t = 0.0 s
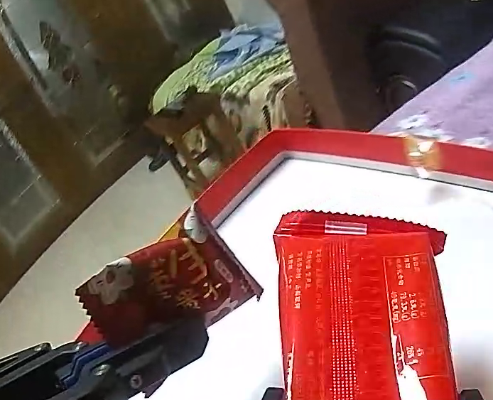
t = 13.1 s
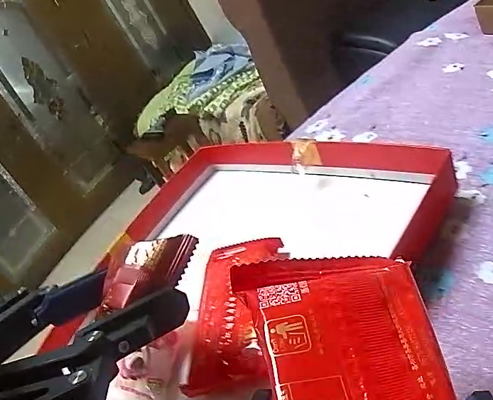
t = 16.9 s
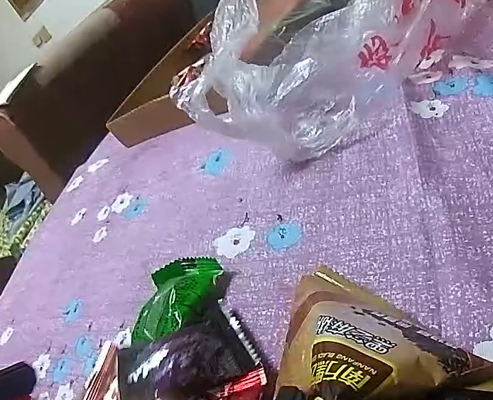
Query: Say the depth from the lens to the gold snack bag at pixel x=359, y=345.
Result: Roughly 0.3 feet
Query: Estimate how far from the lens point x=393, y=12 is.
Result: Roughly 0.8 feet
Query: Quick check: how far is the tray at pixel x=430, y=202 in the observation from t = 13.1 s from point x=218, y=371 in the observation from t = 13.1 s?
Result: Roughly 0.5 feet
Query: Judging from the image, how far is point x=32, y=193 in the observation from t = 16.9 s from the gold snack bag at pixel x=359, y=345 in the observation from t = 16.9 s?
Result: Roughly 7.3 feet
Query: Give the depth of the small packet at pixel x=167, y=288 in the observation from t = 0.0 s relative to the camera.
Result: Roughly 0.6 feet
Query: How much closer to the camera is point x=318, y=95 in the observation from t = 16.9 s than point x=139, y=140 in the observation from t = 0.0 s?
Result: 9.4 feet
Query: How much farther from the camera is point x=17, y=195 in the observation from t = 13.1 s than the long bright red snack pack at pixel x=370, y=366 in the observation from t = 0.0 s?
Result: 8.7 feet
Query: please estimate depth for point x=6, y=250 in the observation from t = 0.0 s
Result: Roughly 8.8 feet
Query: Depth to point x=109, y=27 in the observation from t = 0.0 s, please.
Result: Roughly 9.2 feet
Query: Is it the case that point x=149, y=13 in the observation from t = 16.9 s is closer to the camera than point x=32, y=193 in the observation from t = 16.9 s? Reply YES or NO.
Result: YES
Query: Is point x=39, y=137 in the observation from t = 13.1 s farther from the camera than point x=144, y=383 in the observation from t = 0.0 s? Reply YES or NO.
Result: YES
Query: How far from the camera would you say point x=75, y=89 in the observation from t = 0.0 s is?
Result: Roughly 9.1 feet
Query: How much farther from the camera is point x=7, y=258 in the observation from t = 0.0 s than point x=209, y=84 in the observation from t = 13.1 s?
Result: 2.2 feet
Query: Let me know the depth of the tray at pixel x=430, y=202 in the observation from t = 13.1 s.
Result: Roughly 0.7 feet
